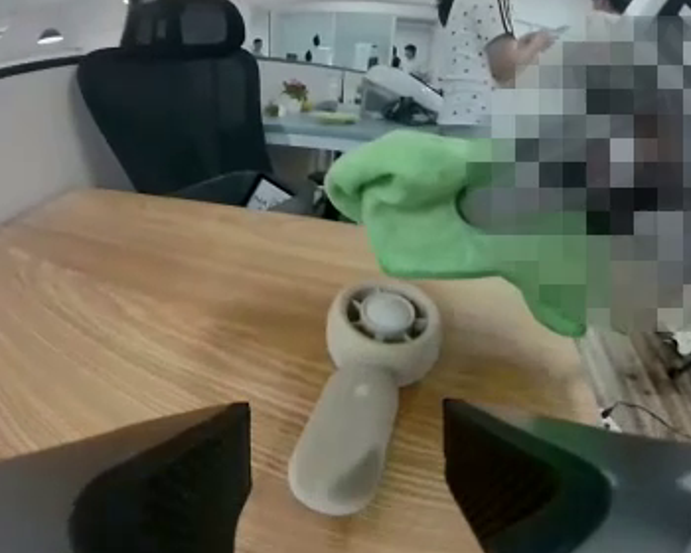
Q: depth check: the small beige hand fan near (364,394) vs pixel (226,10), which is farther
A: pixel (226,10)
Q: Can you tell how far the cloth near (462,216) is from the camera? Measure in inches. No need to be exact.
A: 6 in
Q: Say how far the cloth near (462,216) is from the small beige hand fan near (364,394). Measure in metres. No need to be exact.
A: 0.10 m
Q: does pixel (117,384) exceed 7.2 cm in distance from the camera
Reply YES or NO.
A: YES
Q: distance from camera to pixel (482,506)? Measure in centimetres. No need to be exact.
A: 7 cm
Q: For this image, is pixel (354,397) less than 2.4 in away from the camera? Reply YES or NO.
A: NO
